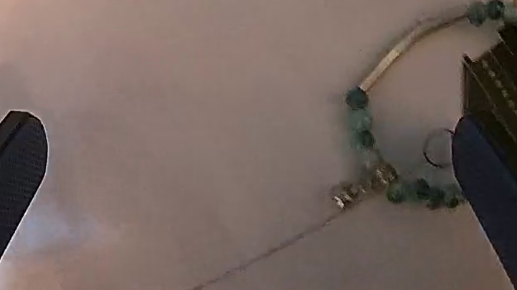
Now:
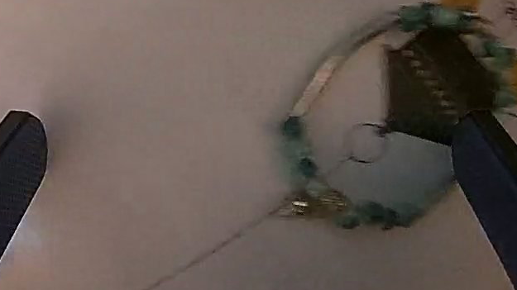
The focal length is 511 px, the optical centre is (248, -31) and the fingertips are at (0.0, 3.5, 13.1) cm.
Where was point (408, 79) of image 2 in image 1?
[485, 91]
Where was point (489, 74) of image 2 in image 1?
out of view
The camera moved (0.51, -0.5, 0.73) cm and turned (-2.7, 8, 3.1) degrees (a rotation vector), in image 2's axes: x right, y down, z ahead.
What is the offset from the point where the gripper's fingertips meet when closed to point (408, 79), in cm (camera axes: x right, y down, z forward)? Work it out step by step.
Match in image 1: (485, 91)
Lens distortion: too large to triangulate
Depth: about 12.1 cm
Right of the camera: about 4.0 cm
Down from the camera: about 2.8 cm
From the fingertips = (right, down, depth) - fingertips = (4.0, 2.8, 12.1) - (0.0, 3.5, 13.1) = (4.0, -0.7, -1.0) cm
Between the fingers? maybe
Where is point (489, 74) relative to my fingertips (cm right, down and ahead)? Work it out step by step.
Match in image 1: out of view, so can't triangulate
Depth: about 12.2 cm
Right of the camera: about 6.4 cm
Down from the camera: about 2.8 cm
From the fingertips = (right, down, depth) - fingertips = (6.4, 2.8, 12.2) - (0.0, 3.5, 13.1) = (6.4, -0.7, -0.9) cm
Between the fingers? no
